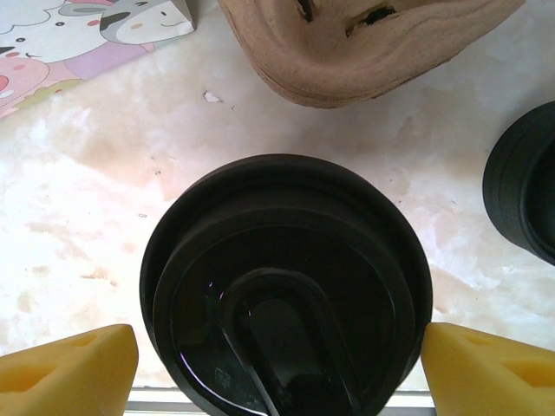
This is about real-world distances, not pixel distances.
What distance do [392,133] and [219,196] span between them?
0.436 ft

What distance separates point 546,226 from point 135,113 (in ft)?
0.75

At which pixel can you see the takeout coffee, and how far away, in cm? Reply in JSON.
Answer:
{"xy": [286, 287], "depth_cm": 8.9}

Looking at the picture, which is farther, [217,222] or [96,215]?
[96,215]

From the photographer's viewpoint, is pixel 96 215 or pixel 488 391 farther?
pixel 96 215

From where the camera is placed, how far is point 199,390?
107 mm

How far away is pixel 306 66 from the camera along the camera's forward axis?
0.362 ft

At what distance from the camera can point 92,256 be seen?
0.22 metres

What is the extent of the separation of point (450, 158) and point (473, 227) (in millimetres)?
45

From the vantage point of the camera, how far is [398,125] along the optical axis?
0.639ft

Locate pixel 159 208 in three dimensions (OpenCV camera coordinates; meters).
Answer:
(-0.075, -0.002, 0.214)

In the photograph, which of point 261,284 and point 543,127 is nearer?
point 261,284

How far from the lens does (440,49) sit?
4.29 inches

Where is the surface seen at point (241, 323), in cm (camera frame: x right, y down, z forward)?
(-1.0, 3.0, 9.2)

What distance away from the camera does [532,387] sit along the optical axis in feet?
0.20

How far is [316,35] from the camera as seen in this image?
0.483 feet

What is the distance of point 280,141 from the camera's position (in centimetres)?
20.1

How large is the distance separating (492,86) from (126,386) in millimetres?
220

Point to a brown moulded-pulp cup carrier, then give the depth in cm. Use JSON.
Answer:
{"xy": [373, 52], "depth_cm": 11.2}
